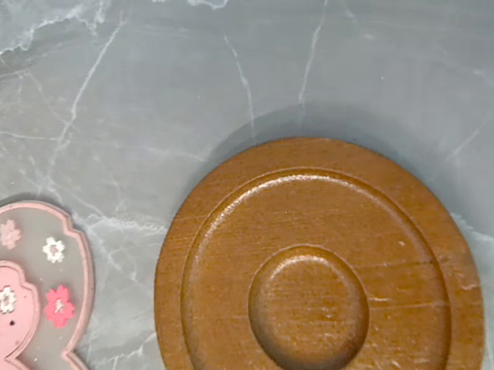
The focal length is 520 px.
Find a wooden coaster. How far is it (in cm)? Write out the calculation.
Location: (318, 309)
Endpoints: (158, 328), (481, 294)
Span in the image = sqrt((481 - 158)**2 + (328 - 294)**2) = 325 px
Physical span ~ 10.9 cm
Depth = focal length * physical span / span in the image = 520 * 10.9 / 325 = 17.4 cm
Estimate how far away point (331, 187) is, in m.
0.174
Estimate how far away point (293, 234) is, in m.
0.179
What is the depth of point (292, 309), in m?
0.180
